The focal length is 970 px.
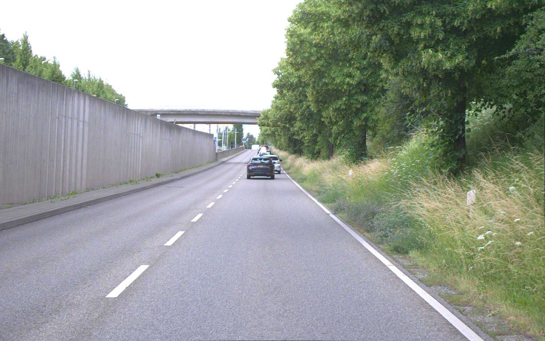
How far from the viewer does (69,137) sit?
94.9 feet

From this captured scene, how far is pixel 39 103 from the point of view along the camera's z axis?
989 inches

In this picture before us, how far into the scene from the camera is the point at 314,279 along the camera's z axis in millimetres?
12256

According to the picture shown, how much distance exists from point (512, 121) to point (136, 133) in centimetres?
2508

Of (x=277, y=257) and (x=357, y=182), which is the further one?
(x=357, y=182)

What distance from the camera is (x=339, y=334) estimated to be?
8.47 metres

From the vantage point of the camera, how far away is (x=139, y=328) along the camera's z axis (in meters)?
8.64

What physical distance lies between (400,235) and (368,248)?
0.72 meters

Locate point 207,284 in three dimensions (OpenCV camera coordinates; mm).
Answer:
(-763, 1402, 11755)

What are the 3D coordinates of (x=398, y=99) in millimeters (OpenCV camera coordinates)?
(4565, -2383, 34809)

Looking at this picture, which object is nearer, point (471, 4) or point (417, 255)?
point (417, 255)

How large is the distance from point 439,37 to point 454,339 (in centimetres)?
1057

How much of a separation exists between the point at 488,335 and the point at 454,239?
183 inches

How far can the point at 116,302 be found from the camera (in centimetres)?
1022

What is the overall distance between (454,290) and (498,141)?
36.3ft

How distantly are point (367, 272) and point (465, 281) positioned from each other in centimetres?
161

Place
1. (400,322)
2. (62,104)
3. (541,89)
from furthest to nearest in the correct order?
(62,104)
(541,89)
(400,322)

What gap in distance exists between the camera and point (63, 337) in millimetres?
8179

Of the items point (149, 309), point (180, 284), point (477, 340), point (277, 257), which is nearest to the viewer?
point (477, 340)

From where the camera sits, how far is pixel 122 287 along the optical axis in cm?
1133

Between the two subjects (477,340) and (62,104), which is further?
(62,104)

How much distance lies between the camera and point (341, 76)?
3922 centimetres

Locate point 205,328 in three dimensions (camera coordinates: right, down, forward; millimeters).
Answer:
(-590, 1447, 8767)
